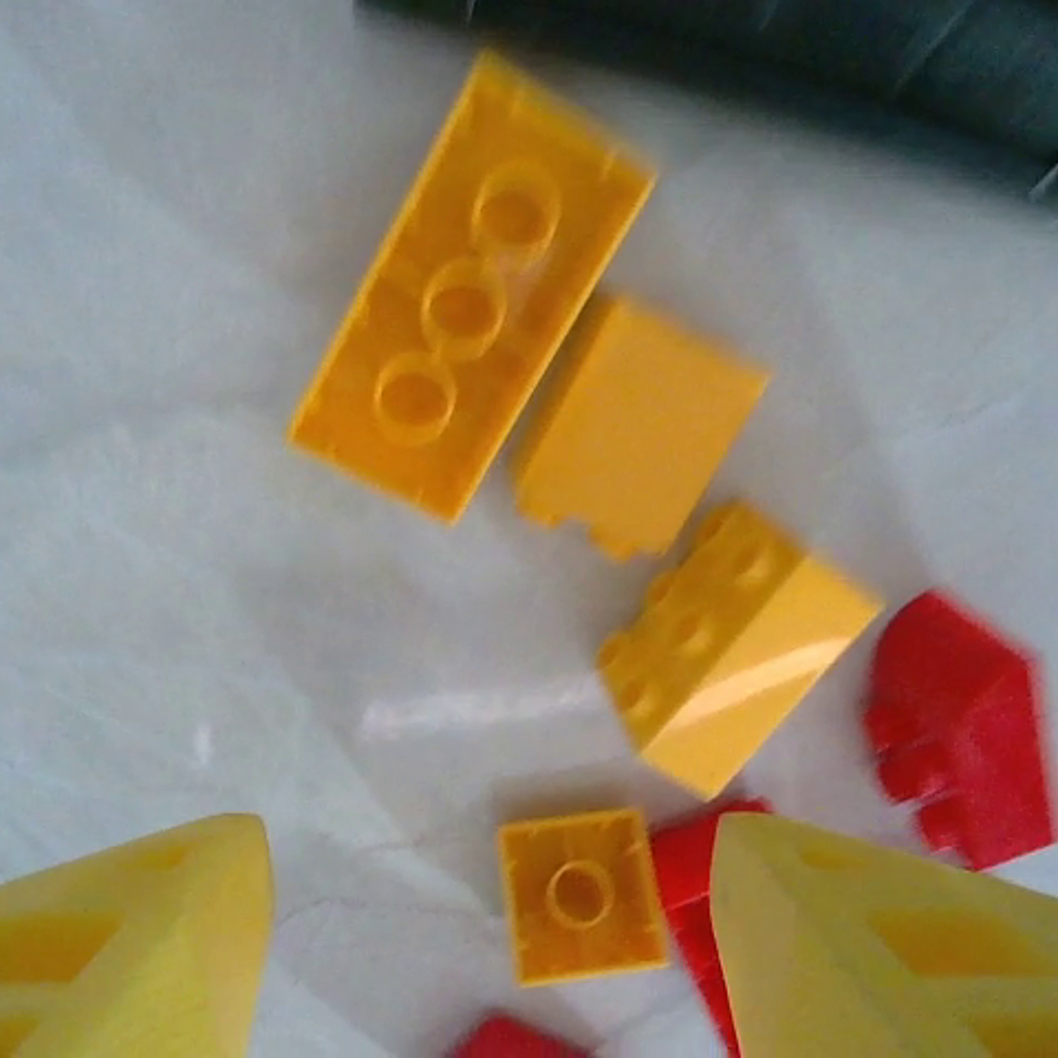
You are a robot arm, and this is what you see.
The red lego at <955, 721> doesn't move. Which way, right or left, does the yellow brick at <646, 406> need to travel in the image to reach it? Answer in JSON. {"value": "right"}
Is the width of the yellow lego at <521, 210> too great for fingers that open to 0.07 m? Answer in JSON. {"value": false}
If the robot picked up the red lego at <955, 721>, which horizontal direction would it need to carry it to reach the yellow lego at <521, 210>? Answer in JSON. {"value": "left"}
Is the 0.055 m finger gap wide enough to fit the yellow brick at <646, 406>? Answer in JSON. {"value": true}
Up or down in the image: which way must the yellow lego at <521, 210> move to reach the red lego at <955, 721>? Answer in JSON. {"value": "down"}
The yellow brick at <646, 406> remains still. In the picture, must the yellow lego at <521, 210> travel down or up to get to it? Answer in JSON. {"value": "down"}
